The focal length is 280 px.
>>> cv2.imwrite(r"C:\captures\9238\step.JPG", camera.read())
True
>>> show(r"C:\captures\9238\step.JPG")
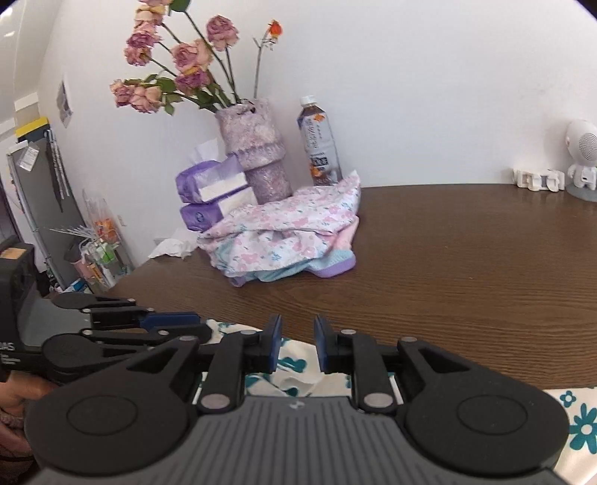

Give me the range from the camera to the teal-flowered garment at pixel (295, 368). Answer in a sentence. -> Its depth is about 196 mm.
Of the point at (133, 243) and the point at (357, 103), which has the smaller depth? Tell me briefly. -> Should be the point at (357, 103).
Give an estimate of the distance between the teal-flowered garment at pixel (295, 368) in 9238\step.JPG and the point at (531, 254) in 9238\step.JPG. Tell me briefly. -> roughly 276 mm
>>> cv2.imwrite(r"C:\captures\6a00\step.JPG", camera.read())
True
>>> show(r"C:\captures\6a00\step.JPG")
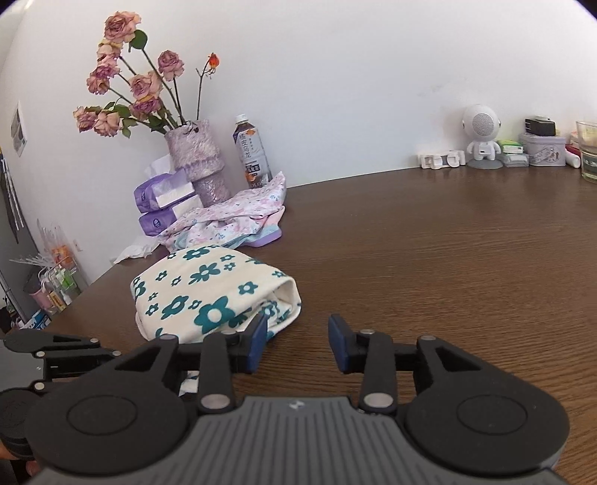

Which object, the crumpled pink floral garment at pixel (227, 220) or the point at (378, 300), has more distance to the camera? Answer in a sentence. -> The crumpled pink floral garment at pixel (227, 220) lies farther out.
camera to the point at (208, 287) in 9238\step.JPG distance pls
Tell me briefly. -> About 370 mm from the camera.
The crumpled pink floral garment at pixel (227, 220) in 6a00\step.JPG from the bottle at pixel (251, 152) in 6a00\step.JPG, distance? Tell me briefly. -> Around 247 mm, point to point.
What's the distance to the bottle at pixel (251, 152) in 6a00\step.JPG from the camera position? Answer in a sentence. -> Its depth is about 631 mm.
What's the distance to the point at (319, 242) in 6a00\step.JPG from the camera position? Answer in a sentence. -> I'd estimate 371 mm.
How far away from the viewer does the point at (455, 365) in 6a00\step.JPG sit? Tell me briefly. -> Maybe 74 mm.
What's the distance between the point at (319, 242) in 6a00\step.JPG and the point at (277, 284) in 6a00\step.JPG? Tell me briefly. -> Roughly 177 mm in a straight line.
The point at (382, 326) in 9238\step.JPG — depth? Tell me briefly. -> 226 mm.
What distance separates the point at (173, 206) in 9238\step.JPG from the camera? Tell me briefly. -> Close to 1061 mm.
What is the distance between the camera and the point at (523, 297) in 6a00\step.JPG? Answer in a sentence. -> I'd say 174 mm.
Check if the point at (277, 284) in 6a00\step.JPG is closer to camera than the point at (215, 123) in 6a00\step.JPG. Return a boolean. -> true
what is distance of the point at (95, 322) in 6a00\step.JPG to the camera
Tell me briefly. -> About 347 mm from the camera.
